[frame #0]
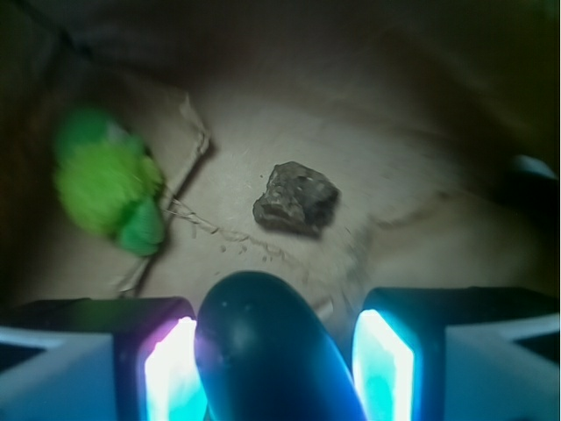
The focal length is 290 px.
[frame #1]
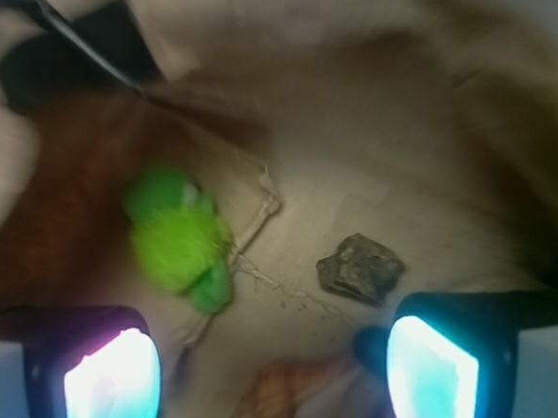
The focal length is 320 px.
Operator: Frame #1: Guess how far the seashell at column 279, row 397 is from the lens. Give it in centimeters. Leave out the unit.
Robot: 13.8
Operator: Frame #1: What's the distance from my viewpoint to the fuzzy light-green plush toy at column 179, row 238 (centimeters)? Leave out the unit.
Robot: 13.3
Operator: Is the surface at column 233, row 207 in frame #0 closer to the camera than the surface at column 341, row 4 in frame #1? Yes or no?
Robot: no
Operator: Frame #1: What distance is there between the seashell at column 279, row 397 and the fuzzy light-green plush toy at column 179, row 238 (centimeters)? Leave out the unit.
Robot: 8.5
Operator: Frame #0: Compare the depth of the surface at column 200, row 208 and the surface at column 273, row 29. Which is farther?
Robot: surface at column 200, row 208
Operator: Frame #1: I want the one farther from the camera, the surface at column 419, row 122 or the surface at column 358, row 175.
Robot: surface at column 358, row 175
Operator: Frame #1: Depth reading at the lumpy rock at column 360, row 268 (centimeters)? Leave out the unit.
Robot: 13.7
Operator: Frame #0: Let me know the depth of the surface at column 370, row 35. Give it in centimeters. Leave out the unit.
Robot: 11.2
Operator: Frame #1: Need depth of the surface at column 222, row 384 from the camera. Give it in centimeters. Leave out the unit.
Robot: 16.1
